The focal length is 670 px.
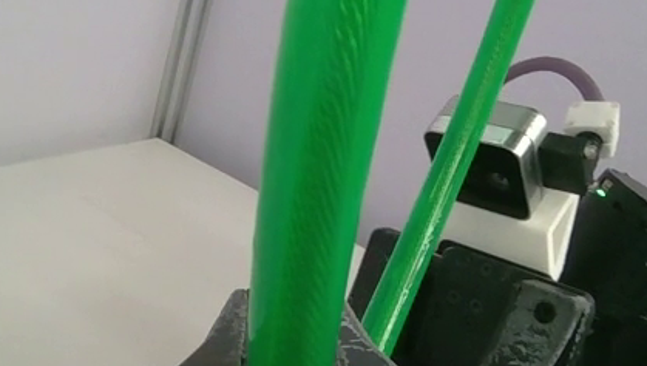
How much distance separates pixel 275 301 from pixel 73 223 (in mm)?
613

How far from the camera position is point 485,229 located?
0.858ft

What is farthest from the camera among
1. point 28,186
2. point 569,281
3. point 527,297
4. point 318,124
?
point 28,186

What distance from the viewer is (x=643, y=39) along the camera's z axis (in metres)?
0.676

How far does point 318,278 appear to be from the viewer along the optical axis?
0.258 ft

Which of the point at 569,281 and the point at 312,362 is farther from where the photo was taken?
the point at 569,281

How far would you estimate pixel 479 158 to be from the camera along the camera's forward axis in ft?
0.798

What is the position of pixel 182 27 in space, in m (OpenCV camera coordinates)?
(-0.186, -0.205, 0.884)

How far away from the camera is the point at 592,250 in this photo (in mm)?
300

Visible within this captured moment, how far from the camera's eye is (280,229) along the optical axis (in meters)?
0.076

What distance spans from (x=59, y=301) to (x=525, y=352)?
41.1 cm

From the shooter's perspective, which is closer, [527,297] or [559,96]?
[527,297]

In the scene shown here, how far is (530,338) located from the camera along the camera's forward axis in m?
0.229

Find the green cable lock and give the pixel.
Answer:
[323,161]

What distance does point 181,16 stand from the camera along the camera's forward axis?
2.889 feet

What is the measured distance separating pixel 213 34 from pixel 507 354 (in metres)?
0.743

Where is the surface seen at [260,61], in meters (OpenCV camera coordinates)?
(-0.083, -0.157, 0.870)

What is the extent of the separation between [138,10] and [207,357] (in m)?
0.779
